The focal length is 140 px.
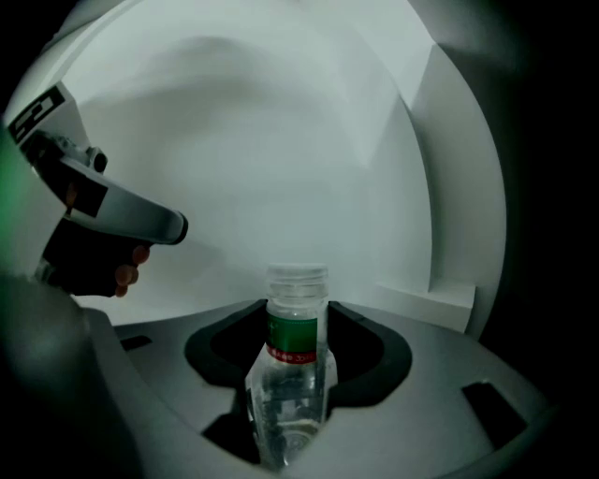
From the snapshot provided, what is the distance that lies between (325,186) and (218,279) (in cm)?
27.2

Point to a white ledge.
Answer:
(426, 300)

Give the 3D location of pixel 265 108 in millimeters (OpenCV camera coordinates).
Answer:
(-69, -261, 224)

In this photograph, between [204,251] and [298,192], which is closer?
[204,251]

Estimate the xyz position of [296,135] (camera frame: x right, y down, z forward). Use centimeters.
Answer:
(-0.6, -21.1, 25.8)

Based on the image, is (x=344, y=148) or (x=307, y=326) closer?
(x=307, y=326)

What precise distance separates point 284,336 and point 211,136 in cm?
30.1

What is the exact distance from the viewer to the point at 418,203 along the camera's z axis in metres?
0.22

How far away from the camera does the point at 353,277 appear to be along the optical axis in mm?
324

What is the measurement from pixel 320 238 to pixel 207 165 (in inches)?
9.95

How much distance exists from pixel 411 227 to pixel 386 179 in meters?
0.12

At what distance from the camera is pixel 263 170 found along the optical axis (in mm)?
239

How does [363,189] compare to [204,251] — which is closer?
[204,251]

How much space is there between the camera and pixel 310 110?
0.874 ft

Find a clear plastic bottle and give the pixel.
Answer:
(295,375)

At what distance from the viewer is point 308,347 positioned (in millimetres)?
73

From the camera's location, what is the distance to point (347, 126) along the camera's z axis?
0.961 feet

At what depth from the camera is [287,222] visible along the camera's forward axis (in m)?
0.26

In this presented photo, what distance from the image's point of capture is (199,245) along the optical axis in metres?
0.20
